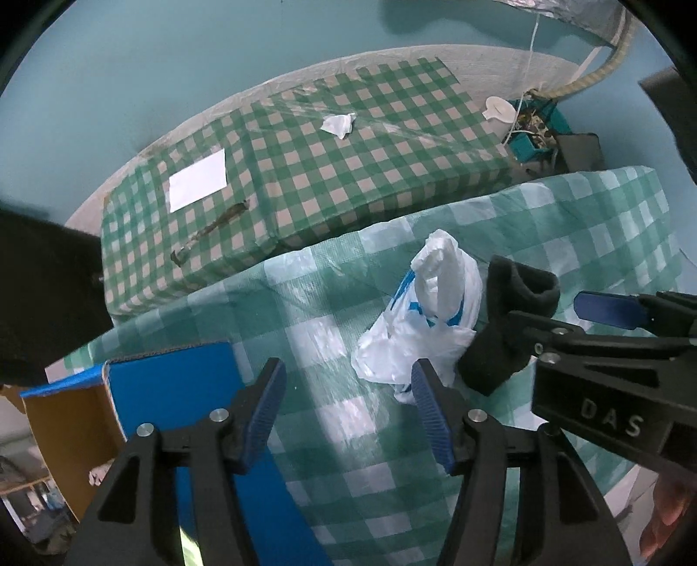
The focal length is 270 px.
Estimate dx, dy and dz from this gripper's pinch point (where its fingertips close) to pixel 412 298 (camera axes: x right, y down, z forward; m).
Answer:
(0.035, -0.032, 0.010)

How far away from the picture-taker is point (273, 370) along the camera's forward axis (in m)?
0.103

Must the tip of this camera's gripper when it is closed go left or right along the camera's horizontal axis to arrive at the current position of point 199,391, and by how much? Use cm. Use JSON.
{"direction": "left", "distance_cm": 8.0}

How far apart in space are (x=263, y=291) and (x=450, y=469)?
15.6 centimetres

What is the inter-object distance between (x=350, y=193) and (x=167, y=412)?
498 millimetres

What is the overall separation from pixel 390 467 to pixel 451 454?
132 mm

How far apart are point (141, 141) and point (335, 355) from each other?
0.802 meters

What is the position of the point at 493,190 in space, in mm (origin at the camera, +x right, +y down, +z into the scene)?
(354, -248, 538)

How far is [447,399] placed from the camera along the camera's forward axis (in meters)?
0.083

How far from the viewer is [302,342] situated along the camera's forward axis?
175mm

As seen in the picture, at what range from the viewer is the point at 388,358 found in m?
0.139

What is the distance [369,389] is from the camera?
170mm

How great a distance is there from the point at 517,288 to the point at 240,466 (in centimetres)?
16.0

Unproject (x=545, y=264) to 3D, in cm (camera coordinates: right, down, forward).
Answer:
(15.5, -2.3, 16.6)

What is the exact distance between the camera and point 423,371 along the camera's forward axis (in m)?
0.100

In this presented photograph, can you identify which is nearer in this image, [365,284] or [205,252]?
[365,284]

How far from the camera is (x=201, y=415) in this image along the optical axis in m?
0.115

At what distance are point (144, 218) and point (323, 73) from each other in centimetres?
62.6

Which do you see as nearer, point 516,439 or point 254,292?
point 516,439

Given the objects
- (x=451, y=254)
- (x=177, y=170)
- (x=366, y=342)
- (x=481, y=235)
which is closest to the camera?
(x=451, y=254)

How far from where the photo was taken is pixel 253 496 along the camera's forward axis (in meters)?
0.122

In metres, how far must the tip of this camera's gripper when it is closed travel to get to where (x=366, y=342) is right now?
0.021

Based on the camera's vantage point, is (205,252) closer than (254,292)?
No

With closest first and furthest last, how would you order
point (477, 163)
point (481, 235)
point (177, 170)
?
point (481, 235), point (477, 163), point (177, 170)

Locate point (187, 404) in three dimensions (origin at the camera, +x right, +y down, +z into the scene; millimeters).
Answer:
(-80, 56, 109)

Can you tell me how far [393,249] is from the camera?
0.569ft

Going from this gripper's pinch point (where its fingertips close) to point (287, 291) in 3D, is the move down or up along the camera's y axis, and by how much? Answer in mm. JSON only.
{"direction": "up", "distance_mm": 36}
